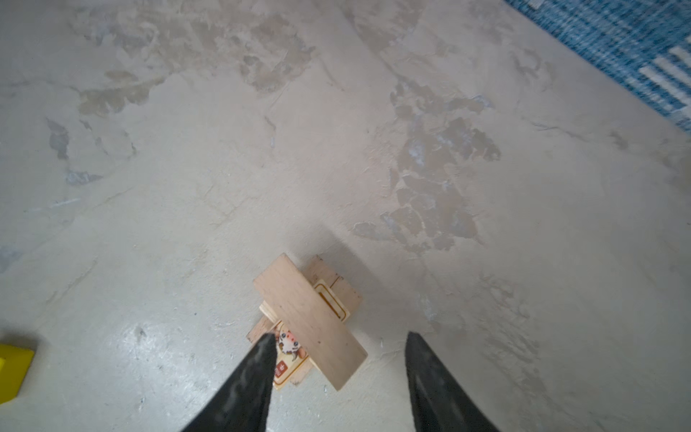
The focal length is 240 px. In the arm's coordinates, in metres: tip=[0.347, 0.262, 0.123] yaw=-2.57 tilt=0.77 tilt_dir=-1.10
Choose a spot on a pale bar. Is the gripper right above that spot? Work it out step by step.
Pale bar: at (310, 321)
Spot straight below the gripper: (330, 333)
Offset right in the image: about -0.012 m
Offset up in the image: about 0.005 m
Image right, in the arm's axes = (cos(yaw), sin(yaw)) = (cos(-2.57), sin(-2.57)) = (-0.841, -0.541)
Image up, in the arm's axes = (-sin(yaw), cos(yaw)) = (0.541, -0.841)
Move = offset right * image right + offset up * image up = -0.012 * (-0.841, -0.541) + 0.005 * (0.541, -0.841) = (0.013, 0.002) m
Goal = tip + move = (0.347, 0.262) + (0.013, 0.002) = (0.360, 0.264) m
Length of the move = sqrt(0.013^2 + 0.002^2) = 0.013 m
Lined up (within 0.02 m)? 0.013 < 0.02, so yes
